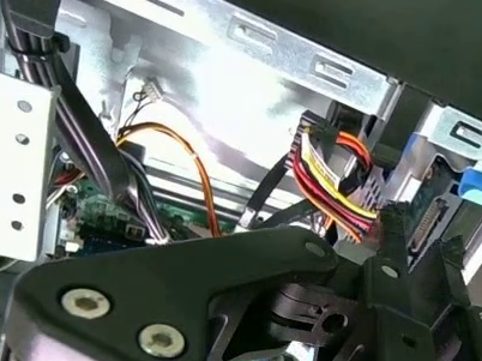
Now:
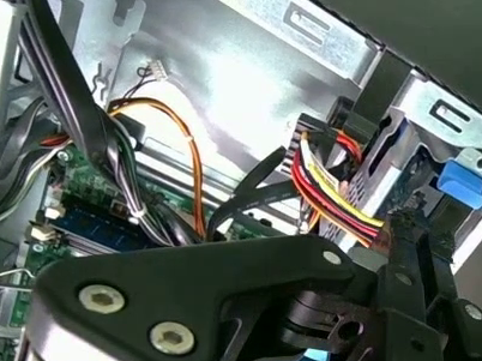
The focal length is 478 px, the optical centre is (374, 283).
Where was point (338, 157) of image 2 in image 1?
[349, 164]
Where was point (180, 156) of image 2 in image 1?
[185, 172]
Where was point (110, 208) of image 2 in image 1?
[126, 232]
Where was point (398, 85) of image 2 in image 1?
[419, 114]
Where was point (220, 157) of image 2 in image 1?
[222, 167]
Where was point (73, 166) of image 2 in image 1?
[83, 197]
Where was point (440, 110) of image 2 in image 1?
[460, 131]
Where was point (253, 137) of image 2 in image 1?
[254, 144]
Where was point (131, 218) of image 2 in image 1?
[147, 240]
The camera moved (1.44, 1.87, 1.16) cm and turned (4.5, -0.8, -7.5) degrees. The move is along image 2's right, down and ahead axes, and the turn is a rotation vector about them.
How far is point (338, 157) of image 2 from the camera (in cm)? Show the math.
Match in image 1: (349, 164)
Lens distortion: small
With the camera's turn undone = (349, 164) rotated by (-4.5, 0.8, 7.5) degrees = (369, 201)
Disparity in y = 201 - 157 = 44 px
Pixels from centre = 201 - 283 = -82 px
Depth = (focal length × move down - pixels from centre × move ahead) / disparity = (478 × 1.87 - (-82) × 1.16) / 44 = (893.86 - (-95.12)) / 44 = 988.98 / 44 = 22.5 cm
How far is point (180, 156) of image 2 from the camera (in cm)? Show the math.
Match in image 1: (185, 172)
Lens distortion: small
With the camera's turn undone = (185, 172) rotated by (-4.5, 0.8, 7.5) degrees = (209, 189)
Disparity in y = 189 - 156 = 33 px
Pixels from centre = 189 - 283 = -94 px
Depth = (focal length × move down - pixels from centre × move ahead) / disparity = (478 × 1.87 - (-94) × 1.16) / 33 = (893.86 - (-109.04)) / 33 = 1002.9 / 33 = 30.4 cm
